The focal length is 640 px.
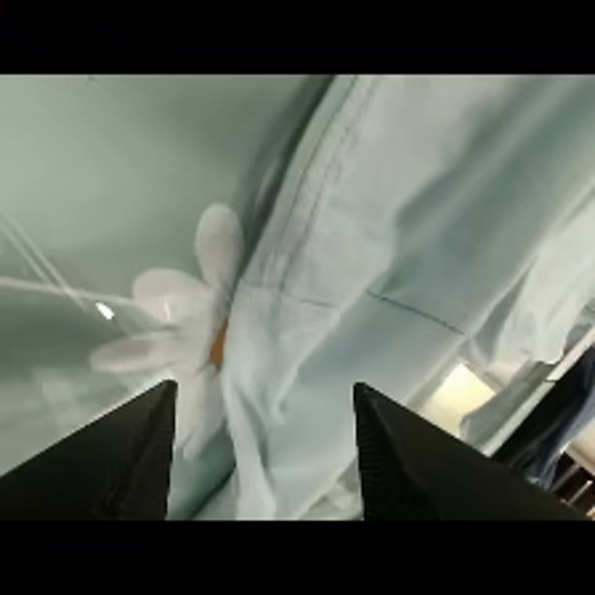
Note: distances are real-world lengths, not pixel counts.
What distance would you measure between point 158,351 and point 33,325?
45 mm

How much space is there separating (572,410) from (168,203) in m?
1.104

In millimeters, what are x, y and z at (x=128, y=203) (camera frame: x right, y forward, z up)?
(-31, 135, 22)

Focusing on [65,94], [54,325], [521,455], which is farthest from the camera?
[521,455]

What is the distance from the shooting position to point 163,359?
7.14 inches

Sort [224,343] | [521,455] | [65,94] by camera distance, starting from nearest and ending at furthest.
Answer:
1. [65,94]
2. [224,343]
3. [521,455]

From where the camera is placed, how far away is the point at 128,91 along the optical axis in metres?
0.118

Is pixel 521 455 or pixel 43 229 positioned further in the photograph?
pixel 521 455

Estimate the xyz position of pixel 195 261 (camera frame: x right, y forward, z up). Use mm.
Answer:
(-21, 163, 12)

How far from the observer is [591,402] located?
1.086m

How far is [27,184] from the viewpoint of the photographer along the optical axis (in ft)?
0.378

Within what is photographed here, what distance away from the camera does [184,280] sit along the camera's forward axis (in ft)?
0.541

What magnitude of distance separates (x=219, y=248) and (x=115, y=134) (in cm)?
5.2

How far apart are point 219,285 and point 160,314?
0.064 feet

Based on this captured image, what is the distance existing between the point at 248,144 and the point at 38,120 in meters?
0.054

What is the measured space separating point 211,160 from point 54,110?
0.043m

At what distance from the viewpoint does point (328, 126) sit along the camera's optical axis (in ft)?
0.539

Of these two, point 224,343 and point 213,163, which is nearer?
point 213,163

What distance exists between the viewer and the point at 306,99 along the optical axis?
15.3cm

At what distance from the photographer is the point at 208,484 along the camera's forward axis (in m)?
0.263

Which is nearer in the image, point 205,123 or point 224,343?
point 205,123

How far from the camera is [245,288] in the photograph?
189 millimetres

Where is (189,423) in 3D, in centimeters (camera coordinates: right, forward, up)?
(-3.0, 21.6, -3.9)
